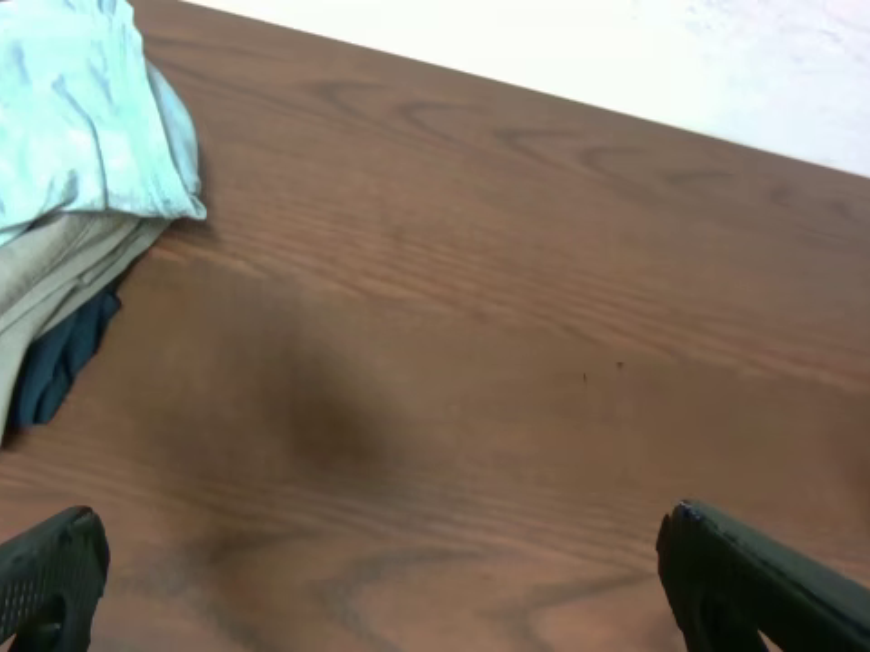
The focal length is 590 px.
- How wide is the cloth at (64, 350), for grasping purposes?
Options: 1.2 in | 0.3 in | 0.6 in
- 1.2 in
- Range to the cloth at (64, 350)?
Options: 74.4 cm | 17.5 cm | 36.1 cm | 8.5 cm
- 36.1 cm
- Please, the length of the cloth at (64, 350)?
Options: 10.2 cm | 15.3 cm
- 10.2 cm
